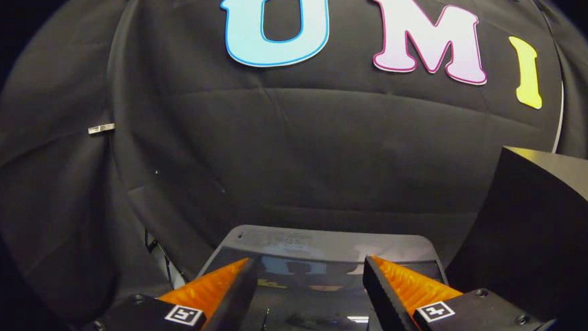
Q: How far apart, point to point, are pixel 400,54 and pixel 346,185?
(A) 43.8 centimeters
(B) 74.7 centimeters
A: (A)
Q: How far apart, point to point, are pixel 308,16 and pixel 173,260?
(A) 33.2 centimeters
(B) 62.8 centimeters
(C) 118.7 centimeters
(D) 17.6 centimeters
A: (C)
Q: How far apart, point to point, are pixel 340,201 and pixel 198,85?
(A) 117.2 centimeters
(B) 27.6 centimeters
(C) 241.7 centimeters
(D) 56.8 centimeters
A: (D)
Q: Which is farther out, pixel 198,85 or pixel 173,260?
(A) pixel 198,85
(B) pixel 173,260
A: (B)
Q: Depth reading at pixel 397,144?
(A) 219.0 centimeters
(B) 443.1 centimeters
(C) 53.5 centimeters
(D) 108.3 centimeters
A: (C)
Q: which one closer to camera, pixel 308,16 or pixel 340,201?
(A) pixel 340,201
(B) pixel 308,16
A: (B)
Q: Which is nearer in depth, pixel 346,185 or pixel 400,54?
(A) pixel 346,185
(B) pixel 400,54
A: (B)
